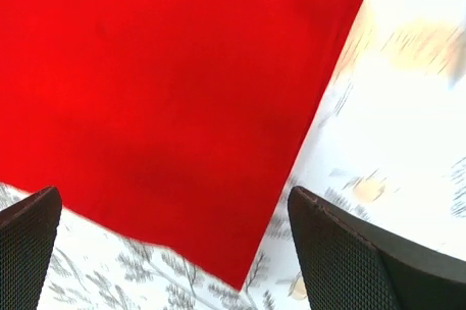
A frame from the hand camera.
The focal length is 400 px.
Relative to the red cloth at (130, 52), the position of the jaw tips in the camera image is lower.
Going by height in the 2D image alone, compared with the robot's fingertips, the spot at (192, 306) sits lower.
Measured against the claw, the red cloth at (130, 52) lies left.
